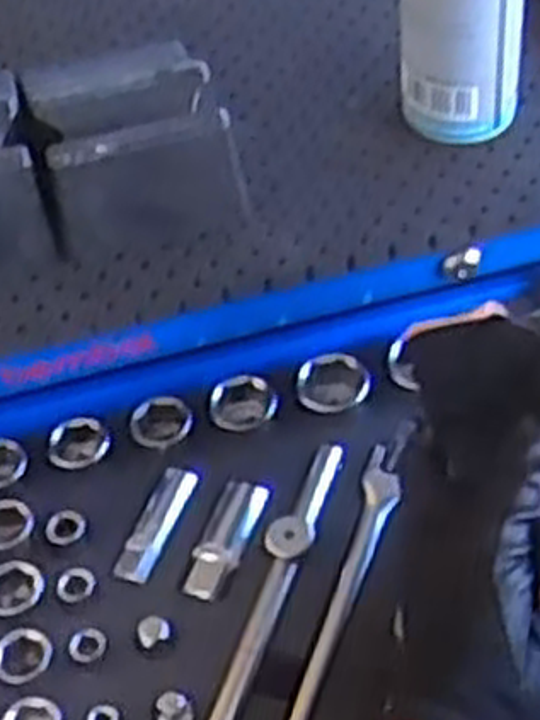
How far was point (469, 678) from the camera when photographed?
0.52m

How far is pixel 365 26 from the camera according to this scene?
0.78 m

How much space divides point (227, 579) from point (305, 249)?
170 millimetres

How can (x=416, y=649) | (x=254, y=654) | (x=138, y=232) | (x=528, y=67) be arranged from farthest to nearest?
(x=528, y=67) → (x=138, y=232) → (x=254, y=654) → (x=416, y=649)

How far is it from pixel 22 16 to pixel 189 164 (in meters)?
0.23

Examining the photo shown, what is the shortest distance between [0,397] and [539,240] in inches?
11.45

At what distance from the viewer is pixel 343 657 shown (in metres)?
0.59

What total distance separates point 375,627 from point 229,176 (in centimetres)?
23.2

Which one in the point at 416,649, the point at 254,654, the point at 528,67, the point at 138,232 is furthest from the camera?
the point at 528,67

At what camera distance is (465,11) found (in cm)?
63.0

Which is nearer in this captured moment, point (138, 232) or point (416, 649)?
point (416, 649)

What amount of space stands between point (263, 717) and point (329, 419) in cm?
16.2

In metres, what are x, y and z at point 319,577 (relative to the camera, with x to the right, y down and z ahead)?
(0.024, 0.104, 0.619)

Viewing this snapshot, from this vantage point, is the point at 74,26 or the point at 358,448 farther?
the point at 74,26

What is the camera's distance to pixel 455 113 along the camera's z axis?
683 mm

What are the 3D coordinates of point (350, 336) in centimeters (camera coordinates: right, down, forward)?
(4.4, -1.3, 69.4)

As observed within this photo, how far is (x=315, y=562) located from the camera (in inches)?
24.51

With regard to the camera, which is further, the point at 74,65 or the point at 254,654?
the point at 74,65

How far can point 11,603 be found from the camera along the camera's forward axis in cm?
62.4

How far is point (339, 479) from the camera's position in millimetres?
658

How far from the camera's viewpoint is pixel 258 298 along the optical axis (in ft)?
2.12

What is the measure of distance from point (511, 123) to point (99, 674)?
0.36 metres

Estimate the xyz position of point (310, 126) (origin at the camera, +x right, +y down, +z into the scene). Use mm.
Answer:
(23, -132, 719)
